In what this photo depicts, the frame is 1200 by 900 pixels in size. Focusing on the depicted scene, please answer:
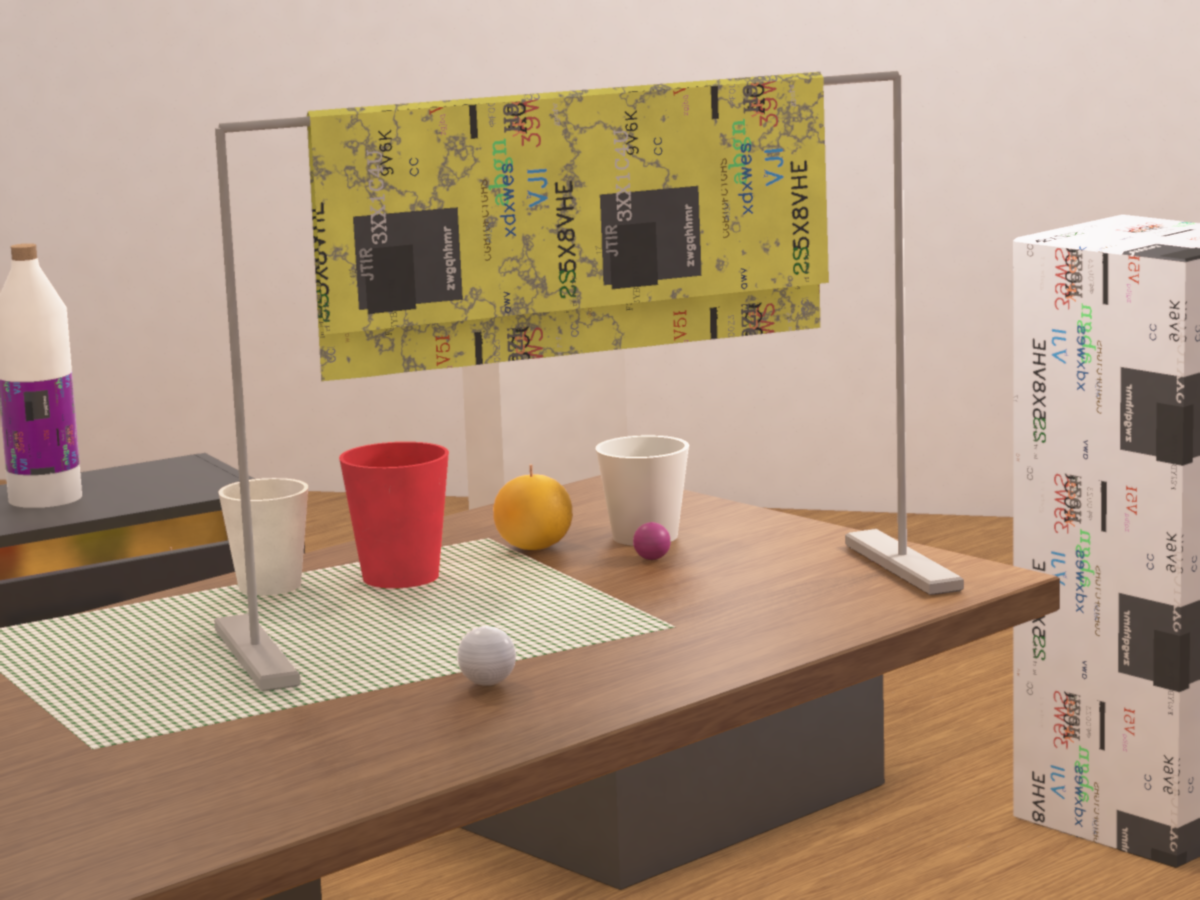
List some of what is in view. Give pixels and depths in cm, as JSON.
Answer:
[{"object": "ball", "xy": [486, 656], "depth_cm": 199.2}]

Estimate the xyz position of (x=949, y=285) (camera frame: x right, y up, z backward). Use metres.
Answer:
(0.684, 0.322, -5.448)

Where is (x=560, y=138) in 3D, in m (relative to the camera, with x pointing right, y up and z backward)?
(-0.030, 0.233, -2.082)

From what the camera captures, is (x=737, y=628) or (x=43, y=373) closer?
(x=737, y=628)

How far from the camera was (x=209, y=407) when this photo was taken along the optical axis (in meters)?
5.946

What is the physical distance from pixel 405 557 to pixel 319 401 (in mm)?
3651

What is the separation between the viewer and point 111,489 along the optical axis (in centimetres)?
341.3

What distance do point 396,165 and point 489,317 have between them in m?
0.136

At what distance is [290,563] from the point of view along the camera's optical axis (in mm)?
2257

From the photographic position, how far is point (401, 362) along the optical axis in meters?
2.095

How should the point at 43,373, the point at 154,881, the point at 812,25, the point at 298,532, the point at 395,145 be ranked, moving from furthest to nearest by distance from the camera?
1. the point at 812,25
2. the point at 43,373
3. the point at 298,532
4. the point at 395,145
5. the point at 154,881

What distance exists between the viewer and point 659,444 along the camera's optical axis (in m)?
2.400

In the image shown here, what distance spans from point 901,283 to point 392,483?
436 millimetres

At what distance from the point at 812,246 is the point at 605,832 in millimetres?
1741

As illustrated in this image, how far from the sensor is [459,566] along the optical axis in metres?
2.318

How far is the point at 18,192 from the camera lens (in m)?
5.945

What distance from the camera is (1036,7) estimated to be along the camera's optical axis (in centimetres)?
527.3

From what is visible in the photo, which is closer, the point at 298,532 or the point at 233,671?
the point at 233,671
